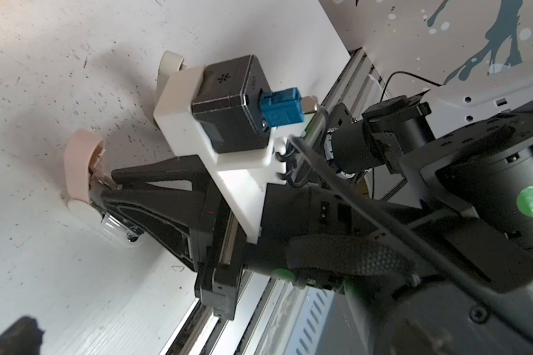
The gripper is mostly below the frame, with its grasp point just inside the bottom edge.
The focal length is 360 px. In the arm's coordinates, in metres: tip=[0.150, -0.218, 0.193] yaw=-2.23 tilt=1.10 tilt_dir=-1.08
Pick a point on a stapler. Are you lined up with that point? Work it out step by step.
Stapler: pixel (80, 161)
Spot straight below the gripper: (22, 334)
Error right in the picture ≈ -0.004 m
Error up in the picture ≈ 0.083 m
Picture right, in the arm's axes = (cos(yaw), sin(yaw)) = (cos(-2.23), sin(-2.23)) = (-0.612, -0.790)
Picture up, in the arm's axes = (-sin(yaw), cos(yaw)) = (0.790, -0.612)
Move = error right * picture right + error up * picture up = -0.004 * (-0.612, -0.790) + 0.083 * (0.790, -0.612) = (0.068, -0.048) m
Target = tip + move = (0.150, -0.218) + (0.068, -0.048) = (0.218, -0.266) m
Distance to move = sqrt(0.068^2 + (-0.048)^2) = 0.083 m
Lined up (within 0.02 m)? 0.083 >= 0.02, so no
